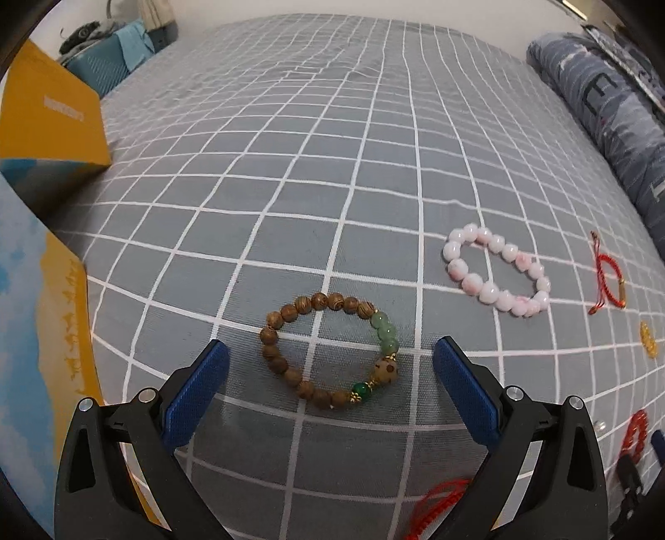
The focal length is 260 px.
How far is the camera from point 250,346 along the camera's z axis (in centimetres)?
11.6

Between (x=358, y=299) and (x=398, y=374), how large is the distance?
0.043 m

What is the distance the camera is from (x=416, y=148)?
207mm

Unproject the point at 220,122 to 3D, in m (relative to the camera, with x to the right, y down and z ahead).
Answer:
(-0.126, -0.172, 0.235)

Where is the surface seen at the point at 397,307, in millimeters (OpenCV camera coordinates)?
(34, 17, 127)

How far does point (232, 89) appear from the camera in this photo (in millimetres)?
301

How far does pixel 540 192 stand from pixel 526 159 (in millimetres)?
73

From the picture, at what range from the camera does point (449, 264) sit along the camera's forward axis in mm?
137

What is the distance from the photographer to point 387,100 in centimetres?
26.8

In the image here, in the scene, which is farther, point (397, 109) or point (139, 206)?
point (397, 109)

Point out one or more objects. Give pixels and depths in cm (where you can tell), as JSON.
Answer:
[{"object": "checked bedsheet", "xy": [333, 175], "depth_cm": 18.1}, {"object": "wooden-bead bracelet", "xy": [331, 351]}]

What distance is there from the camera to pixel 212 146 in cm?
20.7

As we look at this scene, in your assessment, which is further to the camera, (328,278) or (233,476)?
(328,278)

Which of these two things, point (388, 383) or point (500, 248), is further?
point (500, 248)

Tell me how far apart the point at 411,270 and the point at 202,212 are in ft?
0.469

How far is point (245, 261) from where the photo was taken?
140mm

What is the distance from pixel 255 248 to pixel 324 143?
0.123m

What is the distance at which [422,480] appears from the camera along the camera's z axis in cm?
8.3
